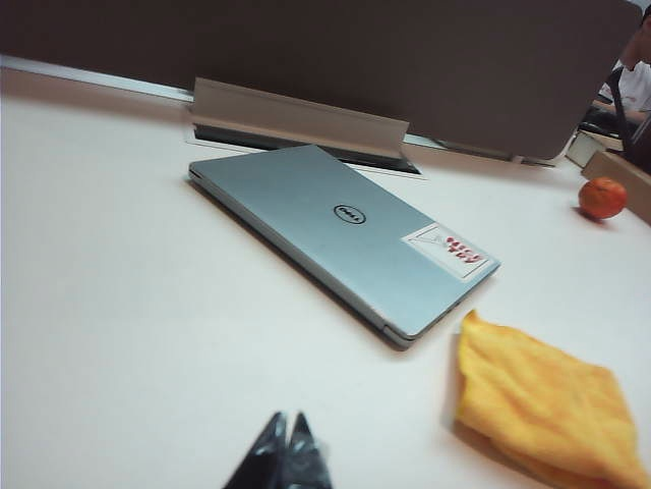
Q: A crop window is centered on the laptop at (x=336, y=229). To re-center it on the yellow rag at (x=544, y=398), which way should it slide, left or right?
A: right
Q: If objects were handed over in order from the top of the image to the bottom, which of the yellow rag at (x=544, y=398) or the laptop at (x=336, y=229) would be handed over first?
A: the laptop
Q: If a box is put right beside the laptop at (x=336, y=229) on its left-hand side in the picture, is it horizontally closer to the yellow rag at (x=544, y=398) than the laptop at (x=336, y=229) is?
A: no
